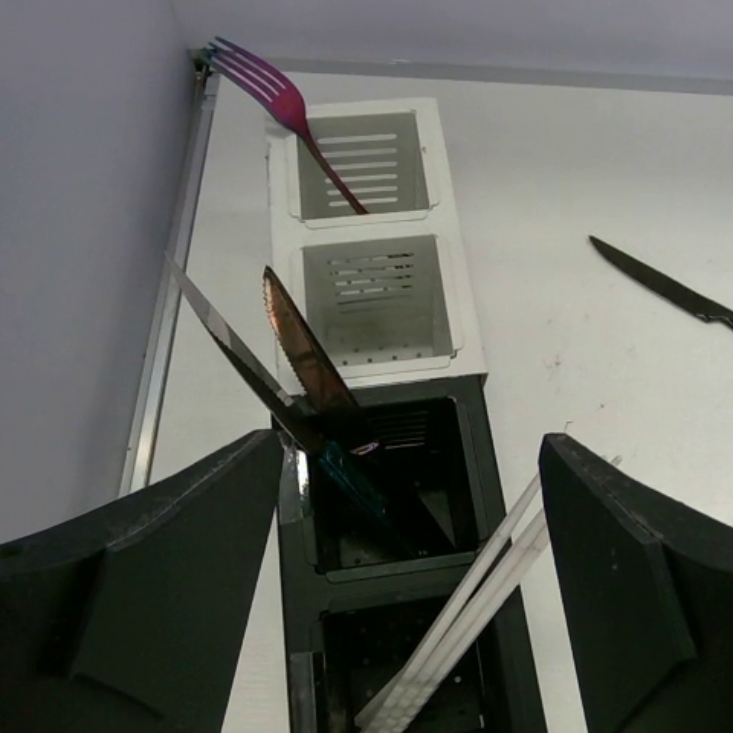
Setting something down next to the black knife at pixel [712, 306] but not between the black caddy at pixel [489, 486] and the black knife at pixel [712, 306], which side of the black knife at pixel [712, 306] should it go, left or right? Answer: Right
Using only one horizontal arrow key, which one, right or left, walks a crosshair from the black knife at pixel [712, 306] onto the teal-handled knife at pixel [344, 477]? Answer: Left
With scissors working up from the picture's bottom, which of the pink fork at pixel [278, 104] or the teal-handled knife at pixel [344, 477] do they reach first? Answer: The teal-handled knife
From the camera's view, which side of the black caddy at pixel [489, 486] should I push, left or right, to slide it toward the teal-handled knife at pixel [344, 477]? Answer: Right
Dragging both straight at the camera, does the black knife at pixel [712, 306] reach it after the teal-handled knife at pixel [344, 477]? Answer: Yes
If I tell the robot to shift its gripper leftward in the camera frame, will that help it reach the pink fork at pixel [278, 104]? Answer: Yes
